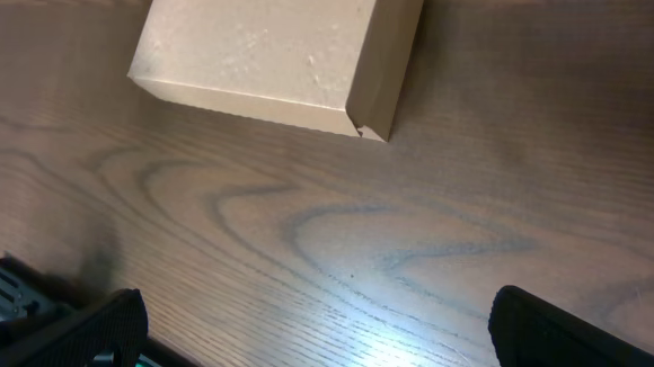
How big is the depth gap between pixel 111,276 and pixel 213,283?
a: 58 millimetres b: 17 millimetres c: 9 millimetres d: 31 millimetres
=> a
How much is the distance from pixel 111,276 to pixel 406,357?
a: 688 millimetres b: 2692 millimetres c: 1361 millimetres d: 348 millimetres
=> d
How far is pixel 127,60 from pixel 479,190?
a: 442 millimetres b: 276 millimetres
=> a
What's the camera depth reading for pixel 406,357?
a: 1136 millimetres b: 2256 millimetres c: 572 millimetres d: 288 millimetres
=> d
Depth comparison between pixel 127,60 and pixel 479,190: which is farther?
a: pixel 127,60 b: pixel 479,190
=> a
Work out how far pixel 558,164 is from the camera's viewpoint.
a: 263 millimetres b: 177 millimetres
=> a
